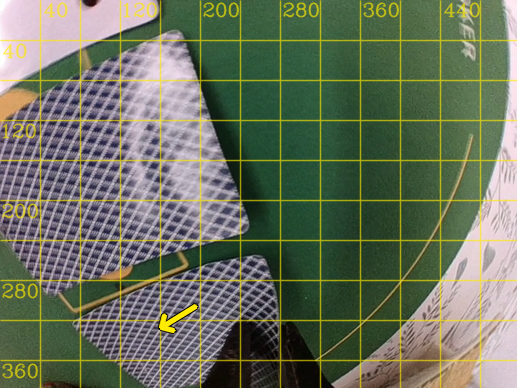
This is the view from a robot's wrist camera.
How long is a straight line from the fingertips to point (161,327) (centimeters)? 3.9 centimeters
